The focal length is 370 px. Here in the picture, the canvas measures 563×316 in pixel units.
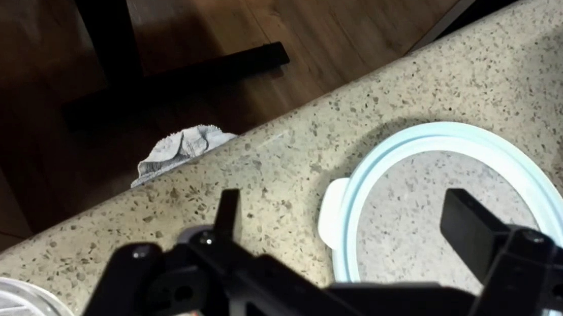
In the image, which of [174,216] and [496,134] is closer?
[174,216]

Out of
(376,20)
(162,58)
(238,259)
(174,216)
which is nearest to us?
(238,259)

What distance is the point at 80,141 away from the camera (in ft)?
3.38

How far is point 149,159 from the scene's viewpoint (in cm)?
34.6

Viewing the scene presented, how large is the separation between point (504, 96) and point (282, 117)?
0.19 m

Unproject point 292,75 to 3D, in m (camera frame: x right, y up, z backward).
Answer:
(0.038, 0.278, -1.262)

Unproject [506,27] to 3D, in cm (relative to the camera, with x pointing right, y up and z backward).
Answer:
(20.2, 11.8, -34.4)

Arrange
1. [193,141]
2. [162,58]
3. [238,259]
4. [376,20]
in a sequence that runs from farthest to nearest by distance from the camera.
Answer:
[376,20], [162,58], [193,141], [238,259]

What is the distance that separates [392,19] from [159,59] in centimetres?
87.8

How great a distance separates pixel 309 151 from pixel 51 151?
38.75 inches

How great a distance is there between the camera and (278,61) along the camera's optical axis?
117.5 centimetres

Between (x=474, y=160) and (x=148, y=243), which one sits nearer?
(x=148, y=243)

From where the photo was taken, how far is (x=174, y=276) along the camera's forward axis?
10.8cm

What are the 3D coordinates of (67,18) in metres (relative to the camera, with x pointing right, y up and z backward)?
(-0.646, 0.421, -1.122)

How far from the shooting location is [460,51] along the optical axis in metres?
0.32

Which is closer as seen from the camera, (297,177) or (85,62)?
(297,177)

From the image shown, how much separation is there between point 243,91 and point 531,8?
91.8 centimetres

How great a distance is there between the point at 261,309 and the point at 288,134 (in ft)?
0.60

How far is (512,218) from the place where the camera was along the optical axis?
0.28m

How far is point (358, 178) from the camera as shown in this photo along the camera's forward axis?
0.25m

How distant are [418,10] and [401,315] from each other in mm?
1615

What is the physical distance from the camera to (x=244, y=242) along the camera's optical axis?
230 mm

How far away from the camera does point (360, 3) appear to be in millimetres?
1423
